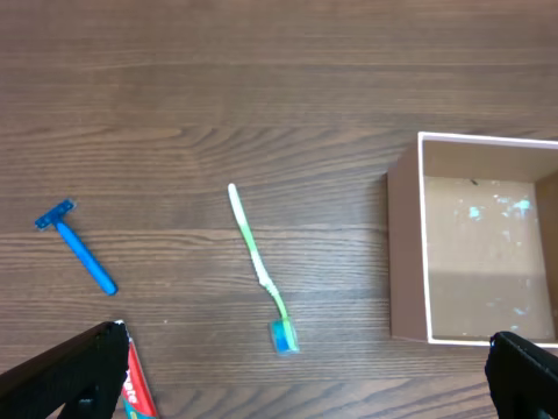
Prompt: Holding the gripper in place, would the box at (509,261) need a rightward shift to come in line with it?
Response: No

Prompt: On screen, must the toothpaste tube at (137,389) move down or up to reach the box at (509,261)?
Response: Up

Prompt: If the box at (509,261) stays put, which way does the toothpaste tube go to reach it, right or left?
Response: Right

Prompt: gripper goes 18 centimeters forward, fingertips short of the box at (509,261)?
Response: Yes

